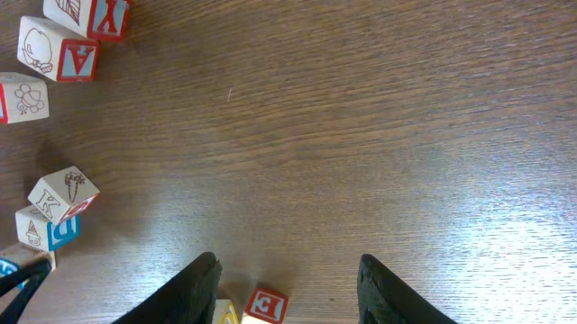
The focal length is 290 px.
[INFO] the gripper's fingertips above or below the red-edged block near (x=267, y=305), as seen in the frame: Above.
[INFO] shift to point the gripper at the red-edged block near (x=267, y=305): Left: 1.5 centimetres / down: 12.9 centimetres.
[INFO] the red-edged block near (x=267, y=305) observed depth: 23.1 centimetres.
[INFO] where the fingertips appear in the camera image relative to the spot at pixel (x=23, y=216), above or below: Below.
